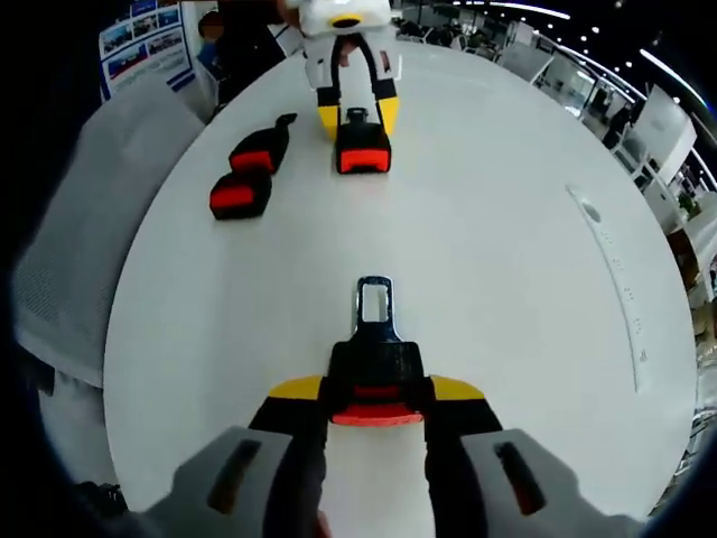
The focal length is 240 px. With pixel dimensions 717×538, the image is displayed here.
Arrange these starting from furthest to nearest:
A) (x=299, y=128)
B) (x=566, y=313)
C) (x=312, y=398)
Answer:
(x=299, y=128)
(x=566, y=313)
(x=312, y=398)

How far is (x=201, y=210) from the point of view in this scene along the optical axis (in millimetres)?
195

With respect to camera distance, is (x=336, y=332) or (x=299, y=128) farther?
(x=299, y=128)

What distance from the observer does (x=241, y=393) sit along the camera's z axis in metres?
0.124

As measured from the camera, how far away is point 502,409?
121 millimetres

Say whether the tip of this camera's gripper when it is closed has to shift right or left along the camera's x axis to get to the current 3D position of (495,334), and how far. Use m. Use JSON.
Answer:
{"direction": "right", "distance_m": 0.086}

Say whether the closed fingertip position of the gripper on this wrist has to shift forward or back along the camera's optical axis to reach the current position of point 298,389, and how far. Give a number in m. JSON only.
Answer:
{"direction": "back", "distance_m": 0.037}

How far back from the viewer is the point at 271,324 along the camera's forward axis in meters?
0.146

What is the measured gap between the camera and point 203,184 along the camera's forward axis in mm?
214

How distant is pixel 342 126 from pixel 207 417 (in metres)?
0.284

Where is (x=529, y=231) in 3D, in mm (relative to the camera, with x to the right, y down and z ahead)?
(158, -42, 190)

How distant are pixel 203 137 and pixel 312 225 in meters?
0.310

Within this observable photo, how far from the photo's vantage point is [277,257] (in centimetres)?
16.9

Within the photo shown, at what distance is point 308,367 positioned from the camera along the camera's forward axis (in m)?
0.135

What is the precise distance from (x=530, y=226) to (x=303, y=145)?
261mm

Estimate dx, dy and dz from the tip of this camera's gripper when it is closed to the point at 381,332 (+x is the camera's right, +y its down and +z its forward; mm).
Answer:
(5, -28, 9)

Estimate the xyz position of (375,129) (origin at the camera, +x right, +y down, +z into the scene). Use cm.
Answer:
(0.9, -14.3, 20.4)

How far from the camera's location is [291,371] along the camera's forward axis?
133 millimetres

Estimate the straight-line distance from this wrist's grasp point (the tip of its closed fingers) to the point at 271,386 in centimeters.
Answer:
6.4

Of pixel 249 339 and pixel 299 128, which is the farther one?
pixel 299 128

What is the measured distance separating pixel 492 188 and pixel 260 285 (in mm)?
236

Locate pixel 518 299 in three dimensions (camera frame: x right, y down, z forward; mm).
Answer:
(118, 20, 158)

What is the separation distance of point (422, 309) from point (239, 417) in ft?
0.467

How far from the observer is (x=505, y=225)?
0.191 meters

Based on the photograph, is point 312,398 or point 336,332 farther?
point 336,332

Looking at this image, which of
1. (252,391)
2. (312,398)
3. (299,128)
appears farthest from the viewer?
(299,128)

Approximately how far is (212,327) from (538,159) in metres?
0.445
